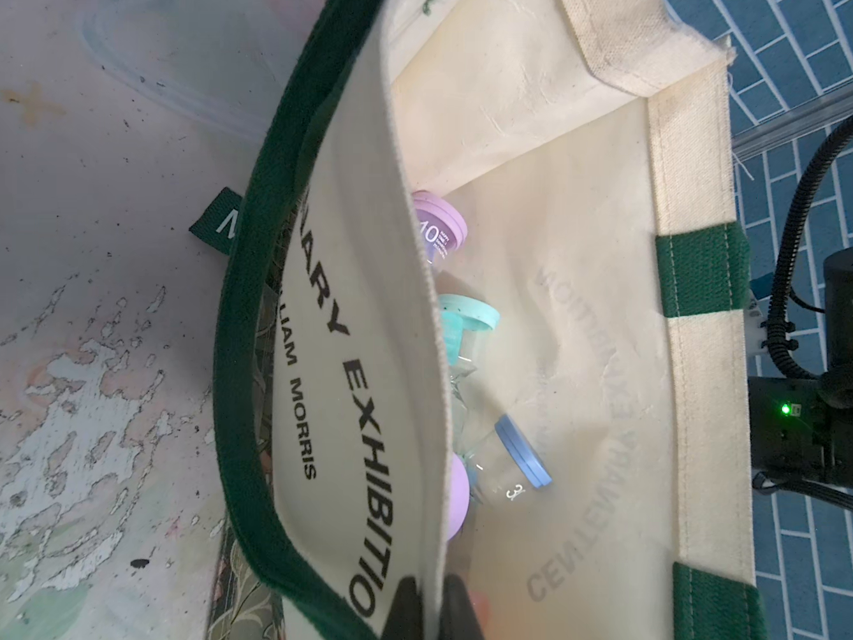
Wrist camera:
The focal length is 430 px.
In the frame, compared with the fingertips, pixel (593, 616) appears lower.
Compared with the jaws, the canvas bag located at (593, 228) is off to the right.
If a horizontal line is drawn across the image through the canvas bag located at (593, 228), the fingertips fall below it.
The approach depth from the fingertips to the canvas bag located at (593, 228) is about 17.1cm.
